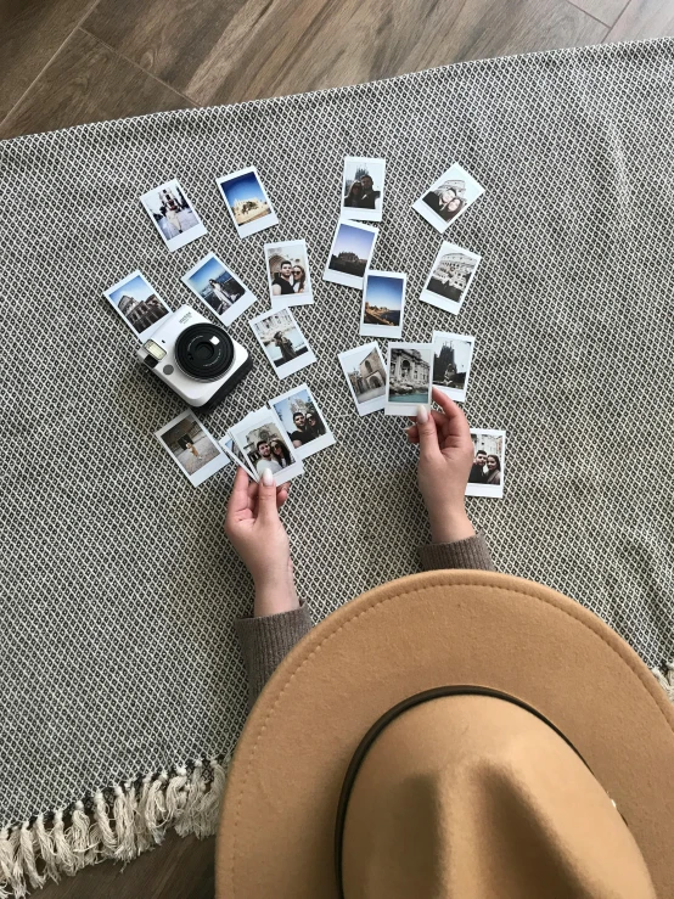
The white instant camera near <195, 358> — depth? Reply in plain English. That's 105.8 cm.
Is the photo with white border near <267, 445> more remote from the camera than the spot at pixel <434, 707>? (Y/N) Y
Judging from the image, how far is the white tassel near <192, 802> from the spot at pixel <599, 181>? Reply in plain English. The distance is about 89.5 cm.
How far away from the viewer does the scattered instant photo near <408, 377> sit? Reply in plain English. Roughly 111.5 cm.
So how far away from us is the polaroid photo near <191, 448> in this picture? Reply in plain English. 110.2 cm from the camera.
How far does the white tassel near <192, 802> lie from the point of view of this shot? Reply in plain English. The camera is 104.1 cm from the white tassel near <192, 802>.
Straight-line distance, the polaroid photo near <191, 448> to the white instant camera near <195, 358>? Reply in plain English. roughly 11.3 cm
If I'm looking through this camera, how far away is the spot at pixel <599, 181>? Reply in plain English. 116.1 cm, roughly.
